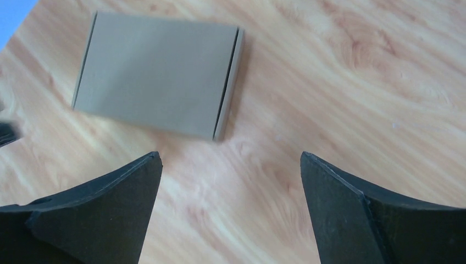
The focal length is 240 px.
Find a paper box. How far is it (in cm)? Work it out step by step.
Location: (156, 74)
Edge pixels: (146, 125), (170, 19)
Apparent size = sqrt((170 - 146)^2 + (125 - 19)^2) = 109 px
Real size: about 13.0 cm
Distance from the camera = focal length * real size / apparent size = 240 * 13.0 / 109 = 28.6 cm
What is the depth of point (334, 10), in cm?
27.8
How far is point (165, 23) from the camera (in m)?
0.284
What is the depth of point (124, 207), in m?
0.101
